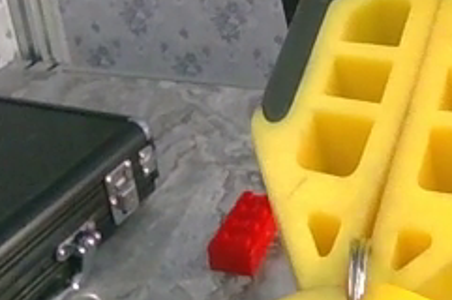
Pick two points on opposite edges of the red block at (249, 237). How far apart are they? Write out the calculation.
Actual size: about 3.6 cm
Endpoints: (221, 223), (268, 247)
Apparent size = sqrt((268 - 221)^2 + (247 - 223)^2) = 53 px
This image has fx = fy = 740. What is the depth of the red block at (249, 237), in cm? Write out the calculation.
Distance = focal length * actual size / apparent size = 740 * 3.6 / 53 = 50.3 cm
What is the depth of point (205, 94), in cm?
73.0
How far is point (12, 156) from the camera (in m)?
0.508
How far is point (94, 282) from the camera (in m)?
0.487
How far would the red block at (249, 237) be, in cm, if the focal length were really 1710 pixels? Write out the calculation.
Distance = focal length * actual size / apparent size = 1710 * 3.6 / 53 = 116.2 cm
